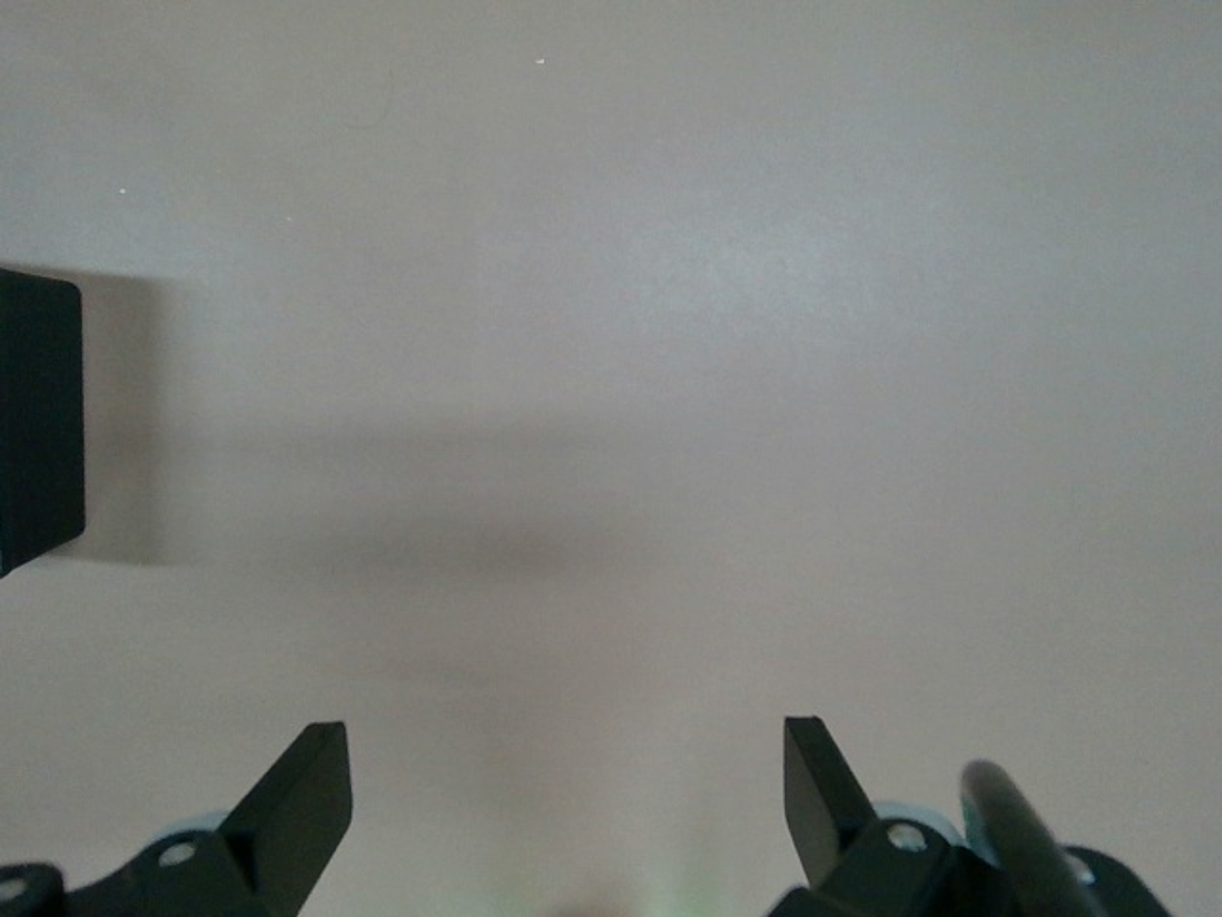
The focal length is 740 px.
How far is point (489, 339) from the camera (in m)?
0.613
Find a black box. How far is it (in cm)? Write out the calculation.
Location: (41, 310)
Endpoints: (42, 277), (42, 553)
Size in pixels = 553 - 277 = 276 px
True size ≈ 21.3 cm
Distance = focal length * true size / size in pixels = 740 * 21.3 / 276 = 57.1 cm
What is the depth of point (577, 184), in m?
0.590
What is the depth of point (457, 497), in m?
0.638
